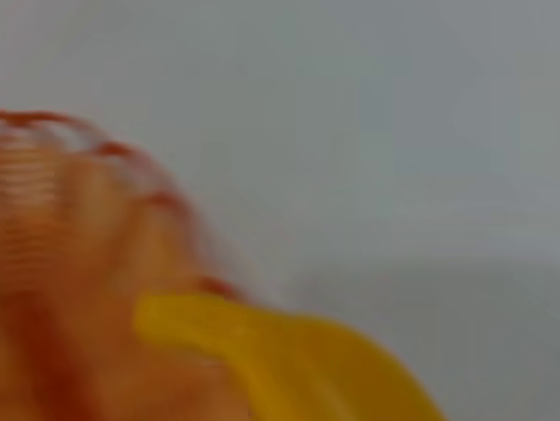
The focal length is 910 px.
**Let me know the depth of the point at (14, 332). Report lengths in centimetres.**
31.3 cm

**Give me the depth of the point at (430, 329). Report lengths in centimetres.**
32.3 cm

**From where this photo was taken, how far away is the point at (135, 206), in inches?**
13.2 in

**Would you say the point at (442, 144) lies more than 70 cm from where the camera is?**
No

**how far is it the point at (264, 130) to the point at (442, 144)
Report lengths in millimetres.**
68 mm

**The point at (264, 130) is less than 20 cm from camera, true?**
No

